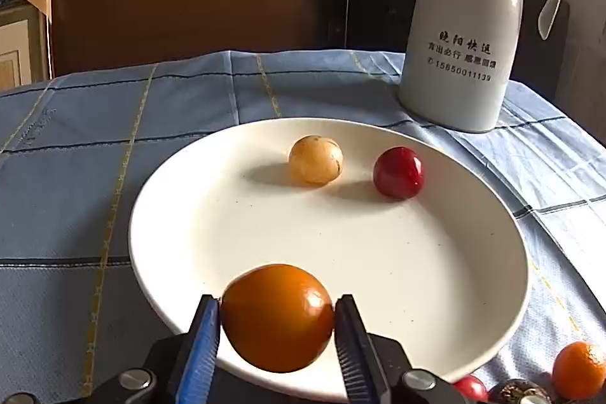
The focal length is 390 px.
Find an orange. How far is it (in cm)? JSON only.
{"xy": [278, 317], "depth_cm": 11.1}
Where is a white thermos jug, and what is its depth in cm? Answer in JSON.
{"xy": [475, 14], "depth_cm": 35.0}
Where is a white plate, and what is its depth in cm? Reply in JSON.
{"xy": [218, 231], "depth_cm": 26.1}
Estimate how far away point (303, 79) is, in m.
0.514
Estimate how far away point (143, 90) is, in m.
0.467
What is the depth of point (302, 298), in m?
0.115
